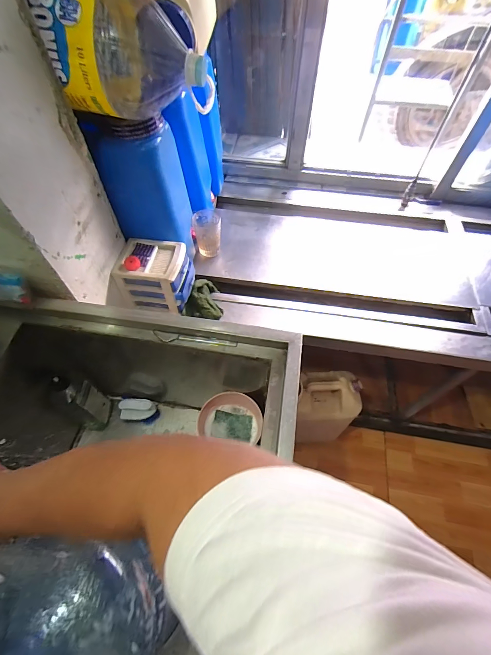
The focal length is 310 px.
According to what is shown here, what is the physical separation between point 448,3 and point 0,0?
204.7 centimetres

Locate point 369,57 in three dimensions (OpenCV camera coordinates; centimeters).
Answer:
(67.9, -147.4, 170.3)

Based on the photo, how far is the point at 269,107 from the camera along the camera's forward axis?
4.535ft

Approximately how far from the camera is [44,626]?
0.37 metres

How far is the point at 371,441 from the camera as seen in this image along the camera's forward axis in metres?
1.27

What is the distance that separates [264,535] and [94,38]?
2.313 feet

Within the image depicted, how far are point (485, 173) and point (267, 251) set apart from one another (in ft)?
2.68

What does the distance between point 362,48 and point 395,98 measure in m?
0.32

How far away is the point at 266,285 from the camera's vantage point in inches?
39.73

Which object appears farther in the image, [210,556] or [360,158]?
[360,158]

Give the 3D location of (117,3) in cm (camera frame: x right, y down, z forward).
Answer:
(-24.6, -62.4, 60.1)

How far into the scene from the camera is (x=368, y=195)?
46.74 inches

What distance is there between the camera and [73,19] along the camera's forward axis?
1.605 ft

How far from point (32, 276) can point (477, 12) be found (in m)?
2.21

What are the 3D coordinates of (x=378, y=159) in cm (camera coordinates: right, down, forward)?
(60.2, -76.0, 141.4)

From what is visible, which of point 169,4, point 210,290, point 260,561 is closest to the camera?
point 260,561

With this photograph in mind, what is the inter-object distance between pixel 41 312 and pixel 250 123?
1.28 meters

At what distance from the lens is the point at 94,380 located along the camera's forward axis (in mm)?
805

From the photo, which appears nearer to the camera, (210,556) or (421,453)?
(210,556)

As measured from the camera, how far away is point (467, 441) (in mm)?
1260

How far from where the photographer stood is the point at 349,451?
1.26 m

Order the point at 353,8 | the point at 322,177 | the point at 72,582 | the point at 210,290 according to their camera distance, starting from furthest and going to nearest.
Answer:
1. the point at 353,8
2. the point at 322,177
3. the point at 210,290
4. the point at 72,582

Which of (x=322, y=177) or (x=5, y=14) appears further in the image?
(x=322, y=177)
